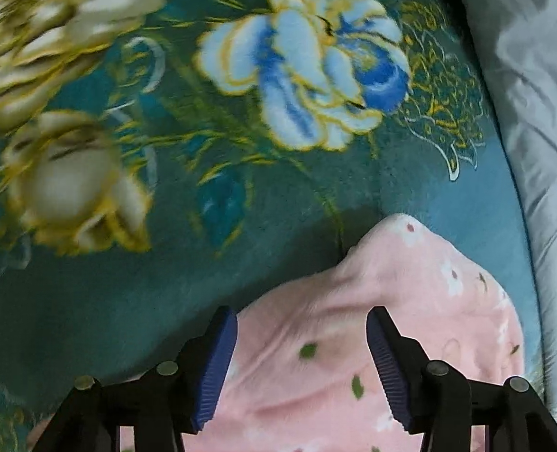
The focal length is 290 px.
Query: From the floral bed blanket at (187, 216), how far is the spot at pixel (281, 91)? Give it in cm. Leave out the unit.
Result: 10.9
Query: Estimate, in the real 3D scene, the distance from the spot at pixel (258, 376) to the spot at pixel (479, 262). Give it in cm. Leave out the unit.
Result: 27.6
Query: Find the distance between the spot at pixel (275, 309) and the spot at pixel (56, 194). Give it in cm. Leave out the unit.
Result: 15.7
